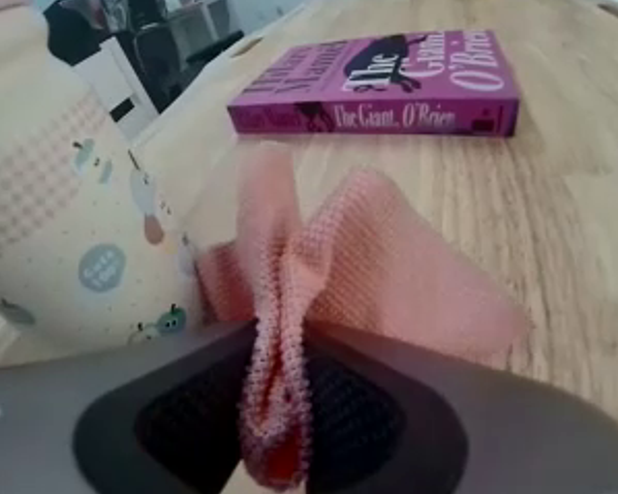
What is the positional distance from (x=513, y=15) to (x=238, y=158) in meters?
0.474

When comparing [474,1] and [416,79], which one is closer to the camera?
[416,79]

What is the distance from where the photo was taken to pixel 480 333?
0.445ft

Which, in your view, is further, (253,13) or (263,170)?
(253,13)

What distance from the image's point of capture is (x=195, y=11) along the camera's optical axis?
251.5cm

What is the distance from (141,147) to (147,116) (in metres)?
0.272

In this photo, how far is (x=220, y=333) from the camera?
0.305ft

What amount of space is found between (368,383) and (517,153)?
7.41 inches

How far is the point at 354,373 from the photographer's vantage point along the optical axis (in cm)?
7.9

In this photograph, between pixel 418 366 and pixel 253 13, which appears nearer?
pixel 418 366

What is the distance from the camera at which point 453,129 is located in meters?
0.205

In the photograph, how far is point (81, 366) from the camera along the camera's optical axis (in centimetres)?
6.6

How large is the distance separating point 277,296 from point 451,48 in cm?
27.9

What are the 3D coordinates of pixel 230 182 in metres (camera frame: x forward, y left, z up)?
(0.237, 0.062, 0.049)

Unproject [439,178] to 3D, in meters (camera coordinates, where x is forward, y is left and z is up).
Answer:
(0.188, -0.083, 0.040)

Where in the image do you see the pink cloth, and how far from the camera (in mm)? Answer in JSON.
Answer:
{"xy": [346, 261], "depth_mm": 117}

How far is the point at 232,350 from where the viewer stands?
0.293 ft

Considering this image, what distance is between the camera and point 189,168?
0.265m
